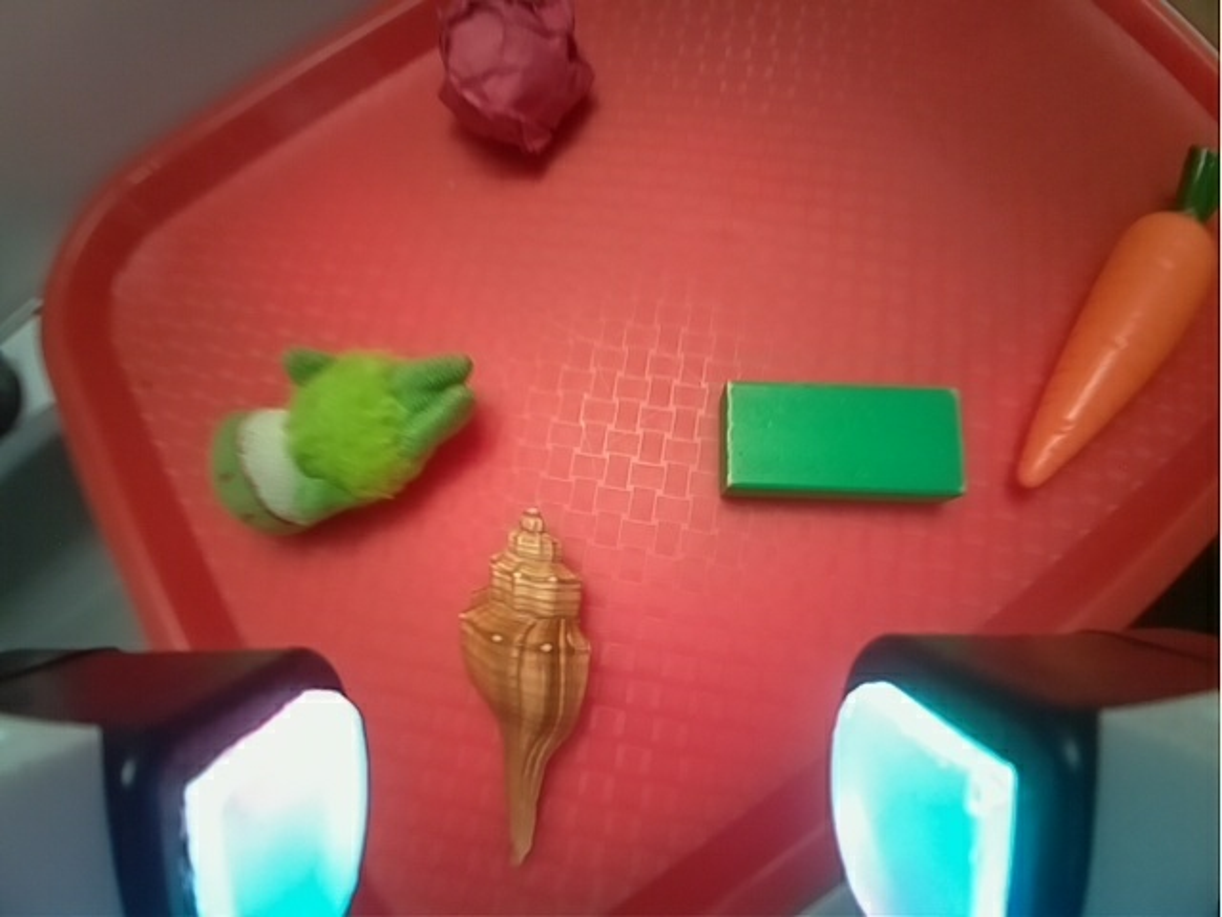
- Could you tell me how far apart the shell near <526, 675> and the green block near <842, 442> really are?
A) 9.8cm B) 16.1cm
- A
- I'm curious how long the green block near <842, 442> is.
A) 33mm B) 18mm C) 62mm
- C
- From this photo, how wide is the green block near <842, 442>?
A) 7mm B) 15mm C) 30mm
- C
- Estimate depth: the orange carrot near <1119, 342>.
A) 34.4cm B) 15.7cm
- B
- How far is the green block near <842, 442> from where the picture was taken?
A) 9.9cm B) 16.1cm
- B
